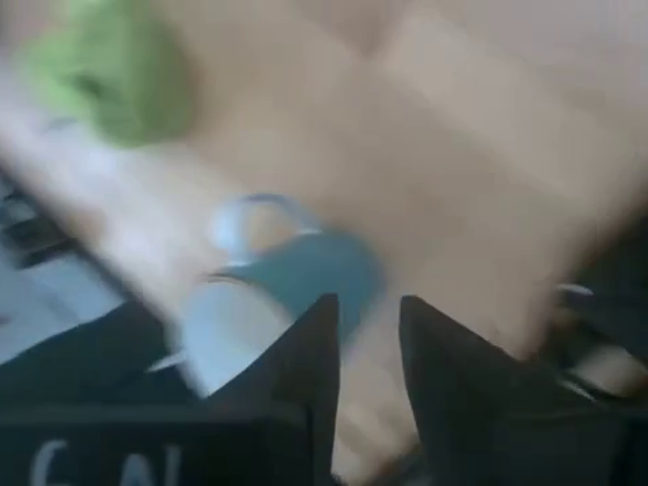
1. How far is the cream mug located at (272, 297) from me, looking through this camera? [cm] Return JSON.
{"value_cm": 22.1}
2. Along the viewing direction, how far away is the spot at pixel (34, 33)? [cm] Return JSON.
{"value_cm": 40.8}
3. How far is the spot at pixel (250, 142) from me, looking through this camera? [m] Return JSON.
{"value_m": 0.333}
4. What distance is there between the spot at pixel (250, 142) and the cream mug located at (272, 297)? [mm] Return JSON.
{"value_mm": 155}
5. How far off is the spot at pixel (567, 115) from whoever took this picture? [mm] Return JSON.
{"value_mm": 229}
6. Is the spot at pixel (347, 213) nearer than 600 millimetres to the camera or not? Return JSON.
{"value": true}
